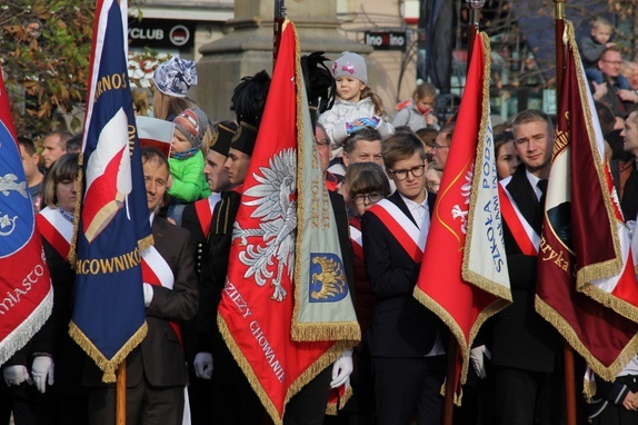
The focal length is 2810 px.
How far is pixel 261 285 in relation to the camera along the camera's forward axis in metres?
14.0

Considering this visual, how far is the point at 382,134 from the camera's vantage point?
20.4m

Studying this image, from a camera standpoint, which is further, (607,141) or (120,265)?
(607,141)

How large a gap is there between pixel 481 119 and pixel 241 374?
6.19ft

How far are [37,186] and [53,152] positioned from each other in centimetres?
76

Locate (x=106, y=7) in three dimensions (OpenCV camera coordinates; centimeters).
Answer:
(-104, -100, 1367)

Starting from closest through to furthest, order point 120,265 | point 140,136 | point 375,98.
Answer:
point 120,265
point 140,136
point 375,98

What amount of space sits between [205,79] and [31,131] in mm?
2259

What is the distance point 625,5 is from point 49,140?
17867 mm

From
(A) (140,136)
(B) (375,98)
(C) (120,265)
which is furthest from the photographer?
(B) (375,98)

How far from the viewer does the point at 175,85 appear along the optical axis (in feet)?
63.0

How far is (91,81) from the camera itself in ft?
44.7

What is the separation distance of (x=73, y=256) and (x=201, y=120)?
15.0 ft

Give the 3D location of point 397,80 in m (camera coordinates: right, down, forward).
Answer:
(1.49, -2.50, 53.28)

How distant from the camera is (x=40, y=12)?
20999 millimetres

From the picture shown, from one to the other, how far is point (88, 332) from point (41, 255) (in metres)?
0.62

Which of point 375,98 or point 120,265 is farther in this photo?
point 375,98

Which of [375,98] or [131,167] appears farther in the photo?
[375,98]

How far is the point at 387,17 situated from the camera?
181 ft

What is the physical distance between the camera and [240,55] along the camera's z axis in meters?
24.4

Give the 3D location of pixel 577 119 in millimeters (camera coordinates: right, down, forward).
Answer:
(1344, -483, 14607)

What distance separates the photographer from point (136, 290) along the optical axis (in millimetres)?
13349

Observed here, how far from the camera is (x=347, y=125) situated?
20.5 metres
